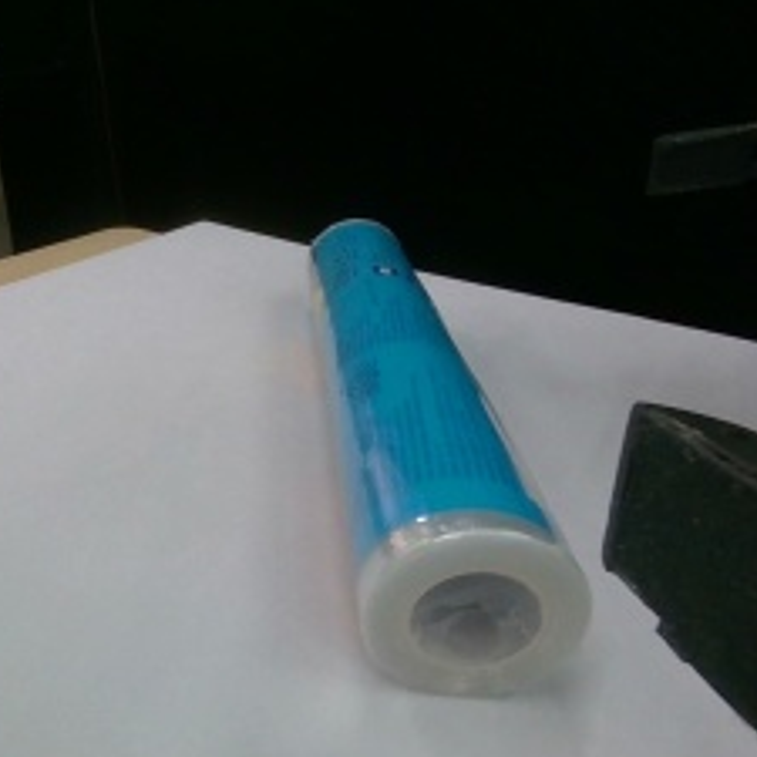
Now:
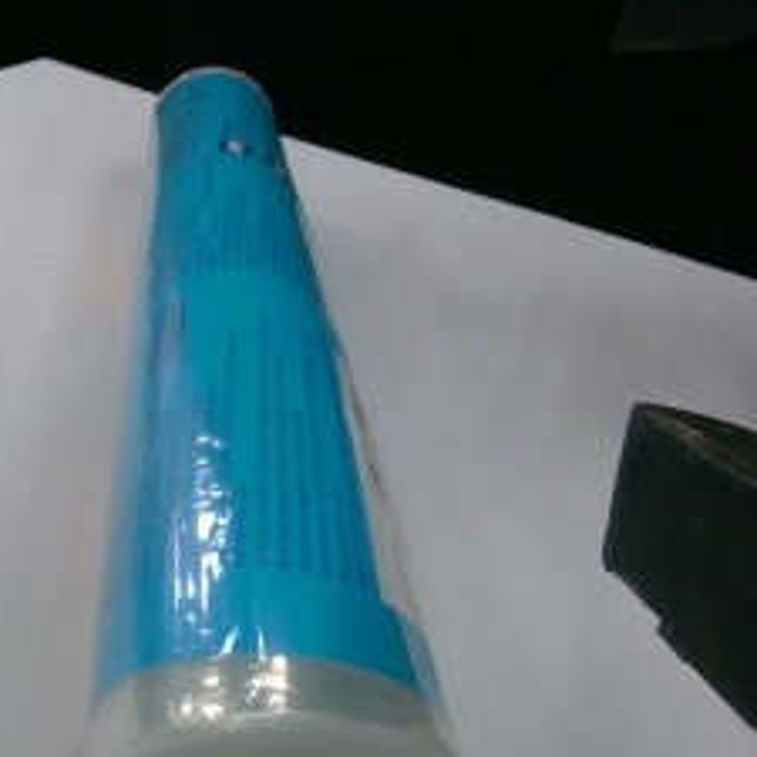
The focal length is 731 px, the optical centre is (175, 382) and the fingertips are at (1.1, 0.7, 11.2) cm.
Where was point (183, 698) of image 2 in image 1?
[410, 541]
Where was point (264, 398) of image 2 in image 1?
[439, 406]
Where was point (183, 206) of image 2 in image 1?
[356, 310]
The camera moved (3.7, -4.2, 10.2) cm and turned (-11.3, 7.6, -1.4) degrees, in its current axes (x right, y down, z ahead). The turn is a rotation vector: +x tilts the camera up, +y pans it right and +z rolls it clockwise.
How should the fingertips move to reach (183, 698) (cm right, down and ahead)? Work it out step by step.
Match in image 1: (410, 541)
Lens distortion: small
With the camera's turn undone = (410, 541) rotated by (11.3, -7.6, 1.4) degrees = (301, 396)
Parallax in y = 396 - 698 = -302 px
Pixels from centre = 396 - 382 = 14 px
Depth = (focal length × move down - pixels from centre × move ahead) / parallax = (731 × (-4.2) - 14 × 10.2) / (-302) = (-3070.2 - 142.8) / (-302) = -3213 / (-302) = 10.6 cm
Right of the camera = (x - centre x) × depth / focal length = (183 - 175) × 10.6 / 731 = 0.1 cm
Down from the camera = (y - centre y) × depth / focal length = (698 - 382) × 10.6 / 731 = 4.6 cm
From the fingertips = (right, down, depth) - fingertips = (0.1, 4.6, 10.6) - (1.1, 0.7, 11.2) = (-1.0, 3.9, -0.6) cm
Between the fingers? no
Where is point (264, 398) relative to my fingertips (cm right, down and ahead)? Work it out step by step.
Match in image 1: (439, 406)
Lens distortion: small
With the camera's turn undone = (439, 406) rotated by (11.3, -7.6, 1.4) degrees = (337, 268)
Parallax in y = 268 - 398 = -130 px
Pixels from centre = 268 - 382 = -114 px
Depth = (focal length × move down - pixels from centre × move ahead) / parallax = (731 × (-4.2) - (-114) × 10.2) / (-130) = (-3070.2 - (-1162.8)) / (-130) = -1907.4 / (-130) = 14.7 cm
Right of the camera = (x - centre x) × depth / focal length = (264 - 175) × 14.7 / 731 = 1.8 cm
Down from the camera = (y - centre y) × depth / focal length = (398 - 382) × 14.7 / 731 = 0.3 cm
From the fingertips = (right, down, depth) - fingertips = (1.8, 0.3, 14.7) - (1.1, 0.7, 11.2) = (0.7, -0.4, 3.5) cm
Between the fingers? no
